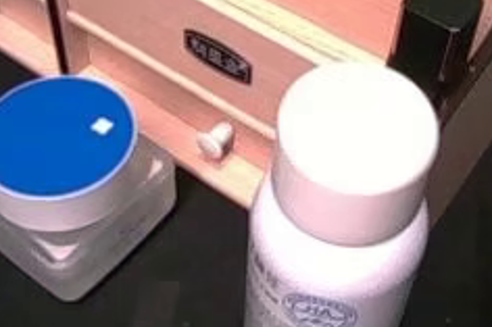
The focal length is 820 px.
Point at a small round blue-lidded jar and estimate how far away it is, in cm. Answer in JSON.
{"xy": [55, 140], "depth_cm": 27.6}
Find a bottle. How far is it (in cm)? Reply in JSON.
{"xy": [338, 225], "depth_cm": 17.6}
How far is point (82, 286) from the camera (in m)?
0.284
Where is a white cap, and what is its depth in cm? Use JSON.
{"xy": [357, 126], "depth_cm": 17.6}
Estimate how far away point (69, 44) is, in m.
0.346
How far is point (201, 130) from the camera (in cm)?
34.0
